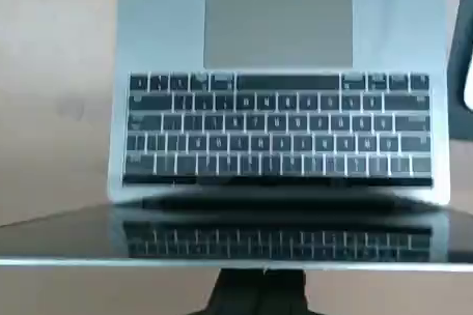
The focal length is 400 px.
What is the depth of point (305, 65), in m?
0.361
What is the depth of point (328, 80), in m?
0.359
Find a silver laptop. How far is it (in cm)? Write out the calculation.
Location: (262, 87)
Edge pixels: (114, 88), (445, 90)
Size in pixels = √((445 − 114)² + (90 − 88)²) = 331 px
Real size ≈ 30.0 cm
Depth = focal length × real size / size in pixels = 400 × 30.0 / 331 = 36.3 cm
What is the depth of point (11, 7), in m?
0.420
